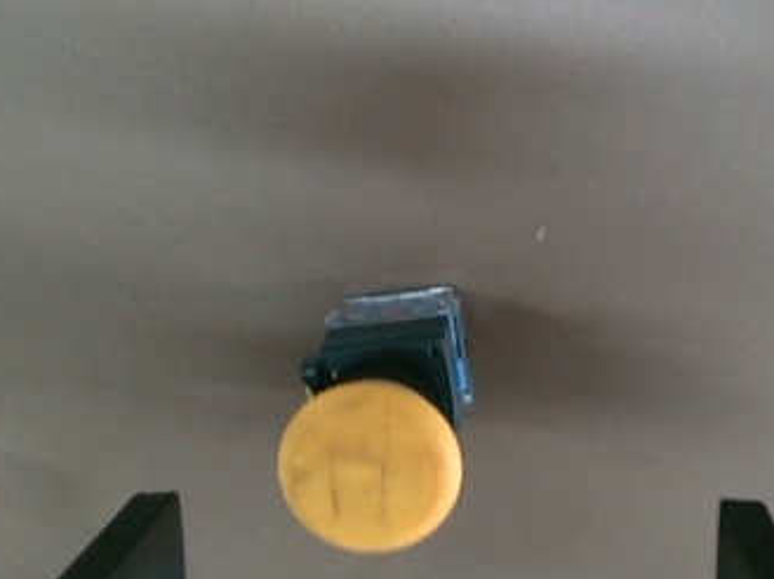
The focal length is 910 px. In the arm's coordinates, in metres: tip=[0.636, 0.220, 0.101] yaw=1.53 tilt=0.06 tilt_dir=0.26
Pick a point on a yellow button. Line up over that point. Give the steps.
Yellow button: at (370, 462)
Spot straight below the gripper: (463, 448)
Gap right in the picture ≈ -0.019 m
Gap up in the picture ≈ -0.001 m
Picture right, in the arm's axes = (cos(yaw), sin(yaw)) = (cos(1.53), sin(1.53)) = (0.041, 0.999)
Picture up, in the arm's axes = (-sin(yaw), cos(yaw)) = (-0.999, 0.041)
Move = gap right · picture right + gap up · picture up = -0.019 · (0.041, 0.999) + (-0.001) · (-0.999, 0.041) = (0.000, -0.019) m
Target = tip + move = (0.636, 0.220) + (0.000, -0.019) = (0.636, 0.201) m
Length of the move = √(0.000² + (-0.019)²) = 0.019 m
Lined up already (within 0.02 m)? 0.019 < 0.02, so yes
